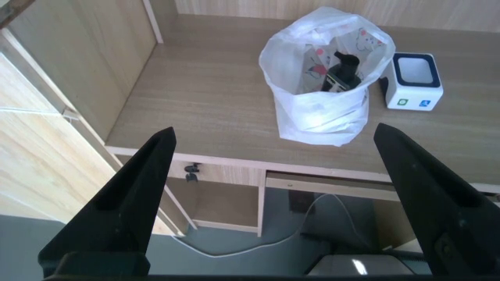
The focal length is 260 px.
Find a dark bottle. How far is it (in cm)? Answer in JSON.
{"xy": [342, 80], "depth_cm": 45.6}
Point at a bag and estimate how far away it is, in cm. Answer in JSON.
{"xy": [322, 117], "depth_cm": 43.8}
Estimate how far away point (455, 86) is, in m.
0.59
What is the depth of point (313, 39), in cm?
62.7
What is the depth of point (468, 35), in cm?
68.8
